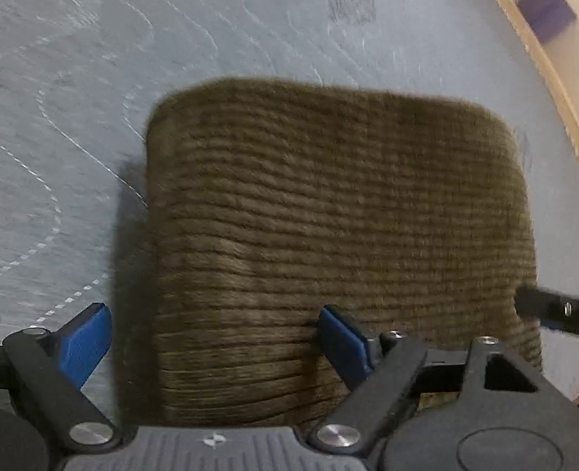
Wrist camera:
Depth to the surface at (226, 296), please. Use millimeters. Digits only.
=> 155
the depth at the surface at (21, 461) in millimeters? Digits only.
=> 48
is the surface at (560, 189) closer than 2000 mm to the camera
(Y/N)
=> Y
